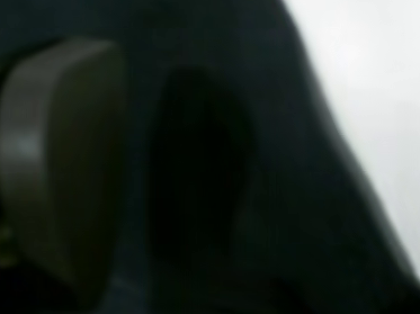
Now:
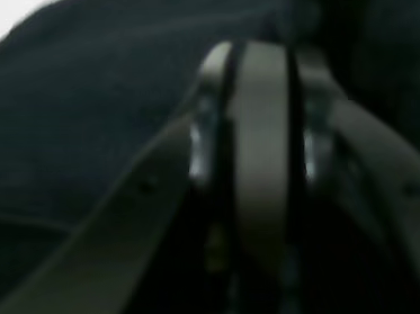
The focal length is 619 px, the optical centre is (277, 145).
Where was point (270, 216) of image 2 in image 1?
moved
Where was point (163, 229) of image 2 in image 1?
on the gripper
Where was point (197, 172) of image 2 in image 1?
on the gripper
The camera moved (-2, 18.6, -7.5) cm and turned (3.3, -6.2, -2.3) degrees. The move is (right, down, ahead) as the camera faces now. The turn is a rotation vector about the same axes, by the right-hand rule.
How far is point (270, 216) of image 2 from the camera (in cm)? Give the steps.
Match in image 1: it moved, so can't triangulate
Estimated depth ~ 9.6 cm
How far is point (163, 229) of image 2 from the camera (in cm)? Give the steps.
Match in image 1: it moves with the camera, so can't triangulate
Estimated depth ~ 7.8 cm
